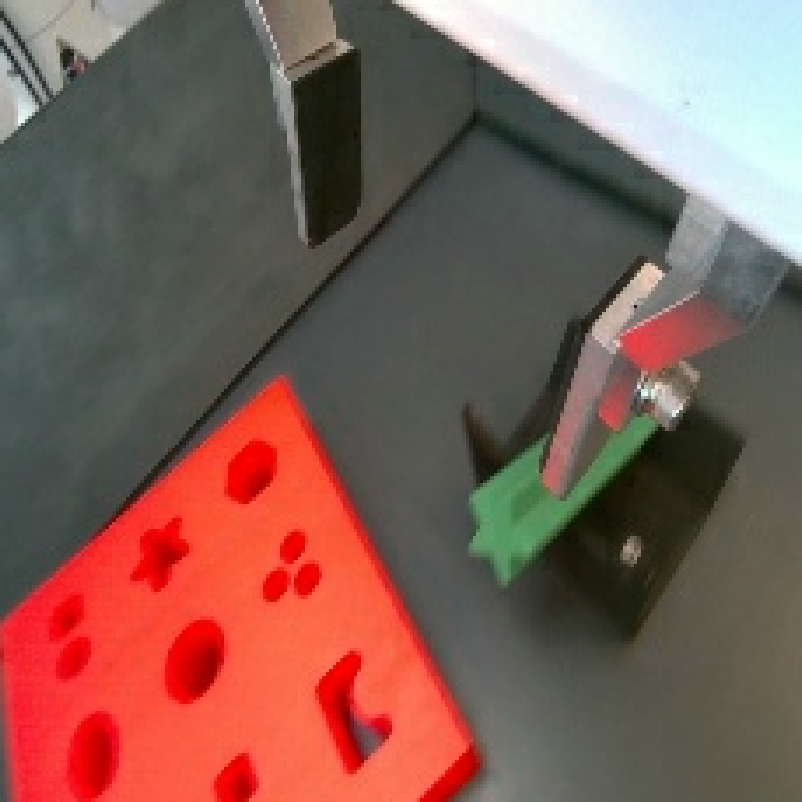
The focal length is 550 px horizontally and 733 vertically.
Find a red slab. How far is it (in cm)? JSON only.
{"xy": [229, 677], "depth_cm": 31.2}
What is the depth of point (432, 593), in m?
0.355
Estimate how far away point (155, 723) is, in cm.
31.1
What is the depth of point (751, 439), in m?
0.345
